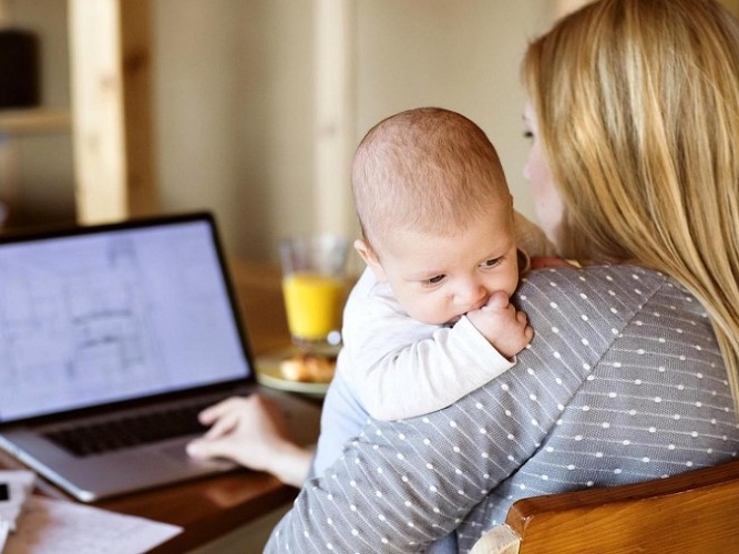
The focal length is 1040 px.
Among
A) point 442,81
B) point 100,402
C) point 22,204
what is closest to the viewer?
point 100,402

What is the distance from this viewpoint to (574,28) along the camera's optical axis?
3.37 ft

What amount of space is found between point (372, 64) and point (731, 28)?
114 inches

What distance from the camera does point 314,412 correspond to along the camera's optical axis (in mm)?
1461

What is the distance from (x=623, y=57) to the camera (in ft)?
3.25

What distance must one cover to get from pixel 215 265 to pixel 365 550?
0.78 metres

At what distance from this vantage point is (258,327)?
6.13ft

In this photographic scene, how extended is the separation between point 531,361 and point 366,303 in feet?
0.56

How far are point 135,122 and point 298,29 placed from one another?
1457 mm

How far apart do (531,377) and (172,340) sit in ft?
2.55

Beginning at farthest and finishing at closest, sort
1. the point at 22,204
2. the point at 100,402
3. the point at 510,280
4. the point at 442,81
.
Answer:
1. the point at 22,204
2. the point at 442,81
3. the point at 100,402
4. the point at 510,280

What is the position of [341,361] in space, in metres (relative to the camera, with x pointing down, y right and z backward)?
(0.08, -0.03, -0.98)

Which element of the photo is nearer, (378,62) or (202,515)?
(202,515)

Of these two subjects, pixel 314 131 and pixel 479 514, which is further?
pixel 314 131

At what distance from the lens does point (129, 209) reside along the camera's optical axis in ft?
8.95

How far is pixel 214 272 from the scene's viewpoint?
156cm

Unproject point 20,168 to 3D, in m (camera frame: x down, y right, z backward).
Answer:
(-0.47, -1.52, -4.54)

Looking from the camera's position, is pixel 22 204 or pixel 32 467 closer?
pixel 32 467

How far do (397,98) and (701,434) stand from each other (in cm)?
303

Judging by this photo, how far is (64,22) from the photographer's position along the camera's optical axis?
14.6 ft

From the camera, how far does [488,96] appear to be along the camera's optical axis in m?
3.57

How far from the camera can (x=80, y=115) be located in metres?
2.73

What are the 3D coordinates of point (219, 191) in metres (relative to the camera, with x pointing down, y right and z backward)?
(-0.36, -0.62, -4.32)
